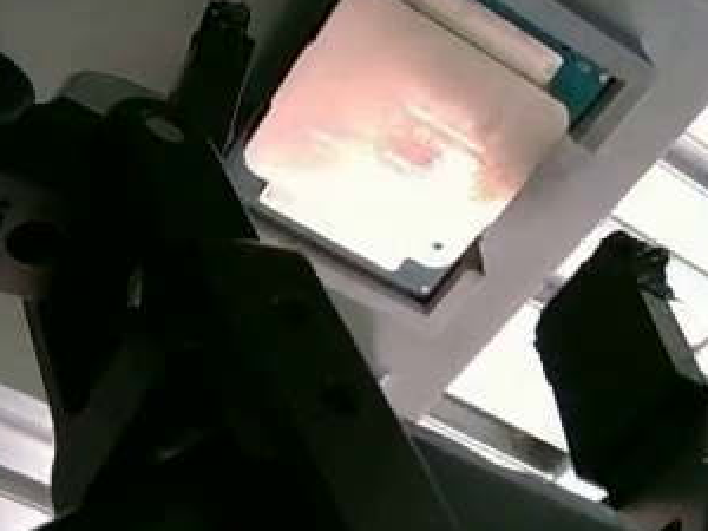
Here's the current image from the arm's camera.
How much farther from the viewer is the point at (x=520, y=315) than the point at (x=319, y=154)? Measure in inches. 1.8 in
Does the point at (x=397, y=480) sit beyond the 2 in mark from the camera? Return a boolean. True
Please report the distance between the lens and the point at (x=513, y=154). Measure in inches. 6.1 in
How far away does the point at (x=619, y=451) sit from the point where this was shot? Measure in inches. 4.9 in
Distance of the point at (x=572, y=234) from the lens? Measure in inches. 7.1 in
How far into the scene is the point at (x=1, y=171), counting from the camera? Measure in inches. 3.8 in
